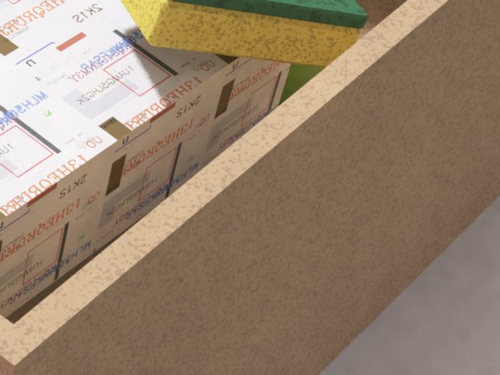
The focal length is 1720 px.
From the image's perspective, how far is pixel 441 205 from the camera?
2.347 ft

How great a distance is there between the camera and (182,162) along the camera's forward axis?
2.197 feet

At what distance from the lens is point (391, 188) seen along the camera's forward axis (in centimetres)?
65.5

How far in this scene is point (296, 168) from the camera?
1.868ft

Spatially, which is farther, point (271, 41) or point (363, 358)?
point (363, 358)

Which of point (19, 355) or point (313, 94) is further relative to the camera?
point (313, 94)

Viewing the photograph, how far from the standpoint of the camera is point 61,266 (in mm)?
634

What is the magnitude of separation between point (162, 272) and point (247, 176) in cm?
4.2

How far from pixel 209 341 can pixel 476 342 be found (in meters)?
0.170

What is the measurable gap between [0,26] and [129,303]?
16.2 centimetres

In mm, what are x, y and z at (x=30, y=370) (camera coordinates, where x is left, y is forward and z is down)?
(62, 488, 52)

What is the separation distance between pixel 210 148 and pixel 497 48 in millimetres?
119

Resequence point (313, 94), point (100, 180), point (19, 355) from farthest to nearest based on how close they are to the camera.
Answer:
point (100, 180)
point (313, 94)
point (19, 355)

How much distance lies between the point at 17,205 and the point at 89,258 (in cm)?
15.4

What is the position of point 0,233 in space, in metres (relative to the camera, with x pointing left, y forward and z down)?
(0.084, 0.577, 0.016)

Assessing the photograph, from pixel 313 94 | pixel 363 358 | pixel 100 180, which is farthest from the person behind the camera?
pixel 363 358

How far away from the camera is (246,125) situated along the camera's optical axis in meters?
0.702

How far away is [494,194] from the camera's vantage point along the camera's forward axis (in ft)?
2.523

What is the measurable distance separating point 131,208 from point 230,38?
0.262ft

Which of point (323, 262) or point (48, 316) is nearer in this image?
point (48, 316)

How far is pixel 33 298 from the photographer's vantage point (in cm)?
71.1

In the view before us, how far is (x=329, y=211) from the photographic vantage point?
0.614 metres

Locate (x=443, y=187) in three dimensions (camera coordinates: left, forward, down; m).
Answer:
(-0.079, 0.705, 0.000)
